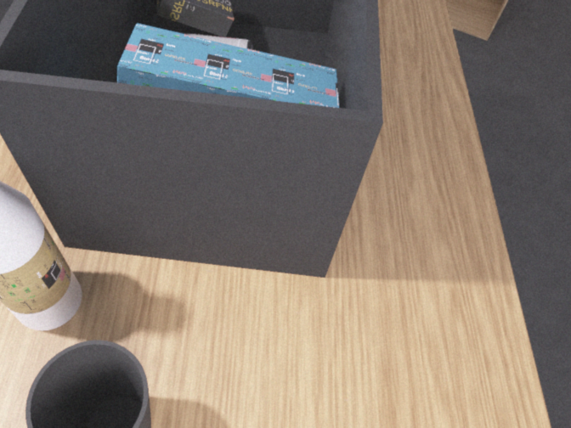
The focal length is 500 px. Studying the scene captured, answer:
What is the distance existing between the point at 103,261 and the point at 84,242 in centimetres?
2.6

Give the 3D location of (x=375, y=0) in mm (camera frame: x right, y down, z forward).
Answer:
(68, -160, 381)

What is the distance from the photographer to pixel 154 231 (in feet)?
1.461

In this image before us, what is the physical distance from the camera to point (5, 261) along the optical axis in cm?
33.5

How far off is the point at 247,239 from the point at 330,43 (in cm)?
31.1

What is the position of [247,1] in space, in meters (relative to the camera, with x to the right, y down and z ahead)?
(-0.050, -0.282, 0.661)

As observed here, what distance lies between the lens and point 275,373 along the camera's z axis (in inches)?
17.35

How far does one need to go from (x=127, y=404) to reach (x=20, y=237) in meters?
0.170

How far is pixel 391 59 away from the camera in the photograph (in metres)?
0.683

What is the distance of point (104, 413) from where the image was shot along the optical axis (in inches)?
15.91

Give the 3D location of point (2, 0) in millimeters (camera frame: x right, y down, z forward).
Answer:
(-1178, -892, 2027)

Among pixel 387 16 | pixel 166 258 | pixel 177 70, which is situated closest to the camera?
pixel 177 70

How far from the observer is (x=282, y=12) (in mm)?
672

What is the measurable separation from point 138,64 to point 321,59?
0.342 metres

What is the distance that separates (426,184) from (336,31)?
0.655 feet

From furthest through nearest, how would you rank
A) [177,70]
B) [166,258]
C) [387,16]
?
[387,16], [166,258], [177,70]

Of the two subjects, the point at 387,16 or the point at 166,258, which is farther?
the point at 387,16

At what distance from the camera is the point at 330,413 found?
427mm

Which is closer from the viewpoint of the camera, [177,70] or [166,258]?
[177,70]

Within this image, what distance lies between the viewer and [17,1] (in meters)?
0.345

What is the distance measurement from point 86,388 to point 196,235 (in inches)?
6.01

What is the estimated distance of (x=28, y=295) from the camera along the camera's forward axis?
1.247 feet
